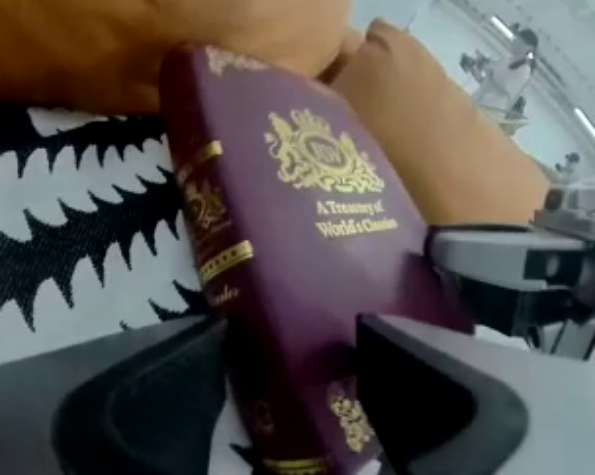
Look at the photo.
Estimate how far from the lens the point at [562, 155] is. 14.7 ft
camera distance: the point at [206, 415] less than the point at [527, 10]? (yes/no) yes
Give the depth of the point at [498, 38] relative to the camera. 12.6 ft
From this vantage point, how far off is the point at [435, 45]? 13.7 ft
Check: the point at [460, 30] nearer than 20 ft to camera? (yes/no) yes
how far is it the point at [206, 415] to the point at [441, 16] 19.7 ft
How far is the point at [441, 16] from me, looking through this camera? 12.9 ft
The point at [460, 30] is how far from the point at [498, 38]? 2.3 ft
